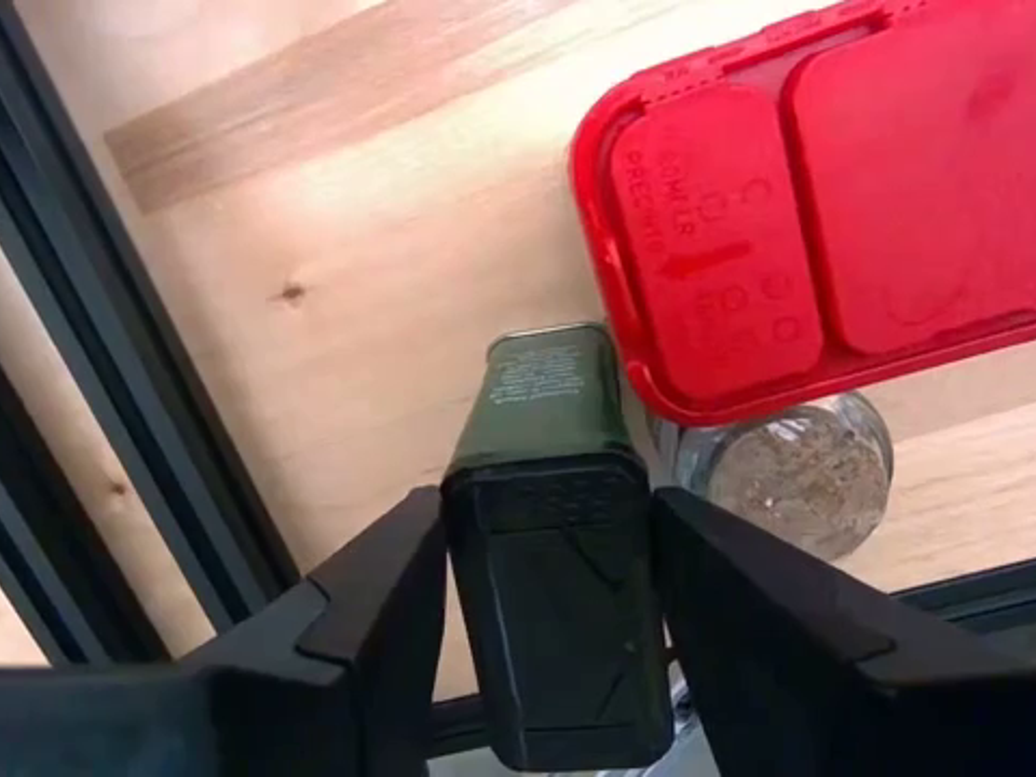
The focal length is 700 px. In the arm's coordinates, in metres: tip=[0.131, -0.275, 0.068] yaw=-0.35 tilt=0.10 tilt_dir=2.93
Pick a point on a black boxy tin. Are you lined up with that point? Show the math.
Black boxy tin: at (542, 411)
Where the gripper would land: (543, 517)
Gap right in the picture ≈ -0.001 m
Gap up in the picture ≈ 0.011 m
Picture right, in the arm's axes = (cos(yaw), sin(yaw)) = (cos(-0.35), sin(-0.35)) = (0.939, -0.343)
Picture up, in the arm's axes = (-sin(yaw), cos(yaw)) = (0.343, 0.939)
Move = gap right × picture right + gap up × picture up = -0.001 × (0.939, -0.343) + 0.011 × (0.343, 0.939) = (0.003, 0.011) m
Target = tip + move = (0.131, -0.275) + (0.003, 0.011) = (0.134, -0.264) m
Distance to move = √(0.003² + 0.011²) = 0.011 m
Lined up (within 0.02 m)? 0.011 < 0.02, so yes
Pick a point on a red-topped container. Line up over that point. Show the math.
Red-topped container: at (883, 195)
Where the gripper would land: (543, 517)
Gap right in the picture ≈ 0.041 m
Gap up in the picture ≈ 0.049 m
Picture right, in the arm's axes = (cos(yaw), sin(yaw)) = (cos(-0.35), sin(-0.35)) = (0.939, -0.343)
Picture up, in the arm's axes = (-sin(yaw), cos(yaw)) = (0.343, 0.939)
Move = gap right × picture right + gap up × picture up = 0.041 × (0.939, -0.343) + 0.049 × (0.343, 0.939) = (0.055, 0.032) m
Target = tip + move = (0.131, -0.275) + (0.055, 0.032) = (0.186, -0.243) m
Distance to move = √(0.055² + 0.032²) = 0.064 m
Lined up before the move (within 0.02 m)? 0.064 ≥ 0.02, so no
